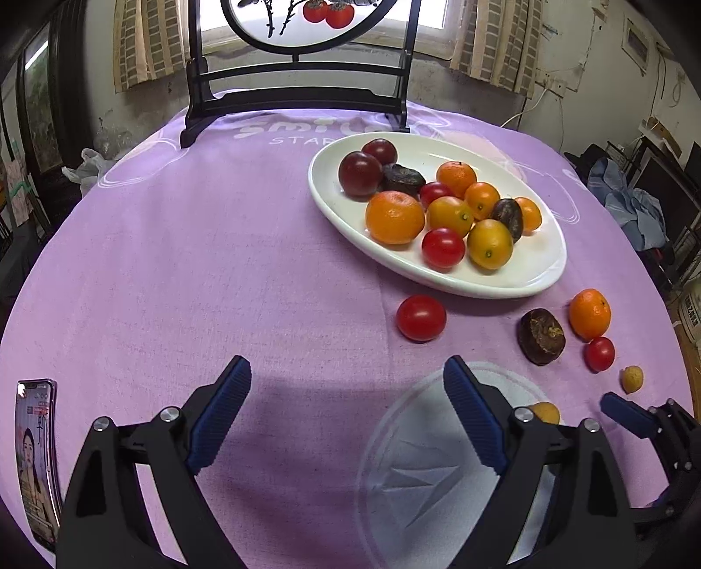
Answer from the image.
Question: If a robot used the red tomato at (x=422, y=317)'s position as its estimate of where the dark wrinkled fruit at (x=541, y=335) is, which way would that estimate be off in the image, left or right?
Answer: left

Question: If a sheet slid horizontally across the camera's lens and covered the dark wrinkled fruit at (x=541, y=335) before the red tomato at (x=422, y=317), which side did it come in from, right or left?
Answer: right

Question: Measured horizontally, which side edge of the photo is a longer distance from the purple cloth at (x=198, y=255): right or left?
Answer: right

